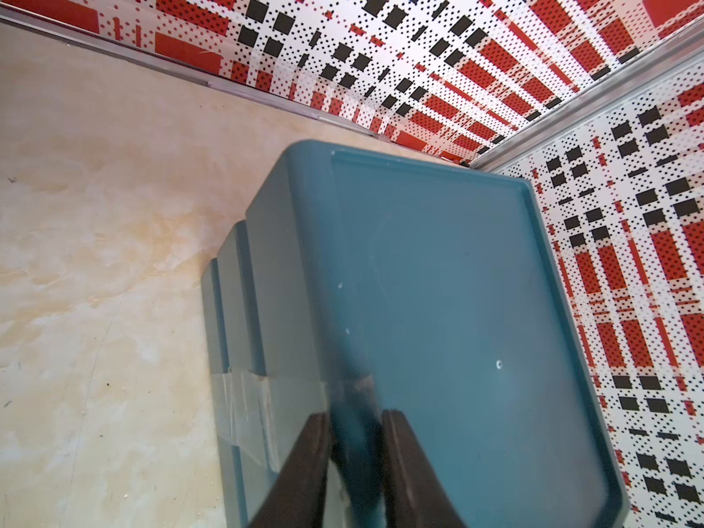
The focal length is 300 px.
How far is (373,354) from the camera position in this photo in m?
0.113

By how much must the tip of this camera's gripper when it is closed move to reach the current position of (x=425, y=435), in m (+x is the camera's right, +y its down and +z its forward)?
(0.029, 0.014, 0.022)

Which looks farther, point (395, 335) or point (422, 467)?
point (395, 335)

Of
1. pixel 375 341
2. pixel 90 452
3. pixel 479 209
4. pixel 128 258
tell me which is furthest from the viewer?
pixel 128 258

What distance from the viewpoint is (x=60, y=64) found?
26.0 centimetres

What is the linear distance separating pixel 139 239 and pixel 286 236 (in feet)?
0.722

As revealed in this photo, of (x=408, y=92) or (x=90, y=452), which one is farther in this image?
(x=408, y=92)

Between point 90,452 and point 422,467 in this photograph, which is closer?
point 422,467

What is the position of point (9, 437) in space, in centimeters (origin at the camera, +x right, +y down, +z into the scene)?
(-22.5, 10.6, 19.4)

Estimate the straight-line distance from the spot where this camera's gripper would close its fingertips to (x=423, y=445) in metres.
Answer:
0.039

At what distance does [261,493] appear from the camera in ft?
0.505

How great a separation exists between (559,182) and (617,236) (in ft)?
0.421

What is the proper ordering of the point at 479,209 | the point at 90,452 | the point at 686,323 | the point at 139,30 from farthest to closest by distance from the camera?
the point at 686,323
the point at 139,30
the point at 90,452
the point at 479,209

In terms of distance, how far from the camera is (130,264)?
252mm

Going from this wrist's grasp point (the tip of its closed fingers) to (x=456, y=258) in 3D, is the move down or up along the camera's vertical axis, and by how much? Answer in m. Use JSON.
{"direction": "up", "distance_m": 0.052}

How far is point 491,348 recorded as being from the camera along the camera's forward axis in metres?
0.154

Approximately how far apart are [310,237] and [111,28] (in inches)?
14.90

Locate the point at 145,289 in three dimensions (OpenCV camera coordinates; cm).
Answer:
(-17.8, 2.0, 25.3)

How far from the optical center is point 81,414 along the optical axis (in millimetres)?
214

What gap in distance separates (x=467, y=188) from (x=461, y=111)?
0.404 m

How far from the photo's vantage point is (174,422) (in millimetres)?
243

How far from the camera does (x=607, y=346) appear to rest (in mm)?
496

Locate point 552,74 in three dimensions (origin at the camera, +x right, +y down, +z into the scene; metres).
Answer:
(0.304, -0.269, 0.446)

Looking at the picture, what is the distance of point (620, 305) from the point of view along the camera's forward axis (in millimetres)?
481

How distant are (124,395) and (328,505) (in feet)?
0.744

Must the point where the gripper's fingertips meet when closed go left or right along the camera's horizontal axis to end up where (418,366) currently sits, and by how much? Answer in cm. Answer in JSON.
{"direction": "right", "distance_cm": 2.8}

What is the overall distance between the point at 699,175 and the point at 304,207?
59.2 cm
